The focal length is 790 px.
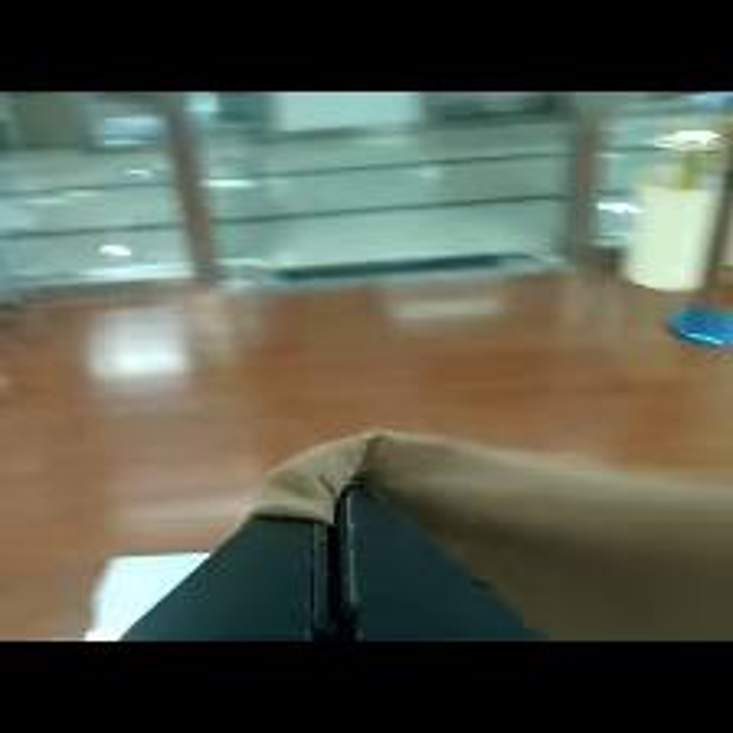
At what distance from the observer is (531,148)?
0.953 m

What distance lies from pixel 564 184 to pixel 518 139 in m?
0.083

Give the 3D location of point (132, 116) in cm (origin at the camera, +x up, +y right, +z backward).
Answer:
(30.7, -24.3, -91.4)

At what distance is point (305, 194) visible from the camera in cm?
98.0

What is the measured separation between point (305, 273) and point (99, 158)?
28.3 centimetres

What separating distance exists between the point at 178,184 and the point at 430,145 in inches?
12.18

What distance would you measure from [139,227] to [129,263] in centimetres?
5.3

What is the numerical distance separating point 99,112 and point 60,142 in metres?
0.063

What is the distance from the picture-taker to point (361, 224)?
3.283 feet

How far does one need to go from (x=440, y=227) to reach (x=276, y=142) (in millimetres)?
231

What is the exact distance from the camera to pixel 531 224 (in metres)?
1.002

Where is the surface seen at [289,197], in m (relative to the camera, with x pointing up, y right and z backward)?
(0.227, -0.065, -0.982)

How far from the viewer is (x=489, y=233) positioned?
100.8 centimetres

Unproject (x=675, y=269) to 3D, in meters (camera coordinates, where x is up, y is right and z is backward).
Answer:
(0.125, 0.382, -0.899)

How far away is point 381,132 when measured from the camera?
37.08 inches

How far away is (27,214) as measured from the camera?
0.980 meters

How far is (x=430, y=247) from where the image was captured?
1.017m

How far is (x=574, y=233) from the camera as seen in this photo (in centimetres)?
99.6
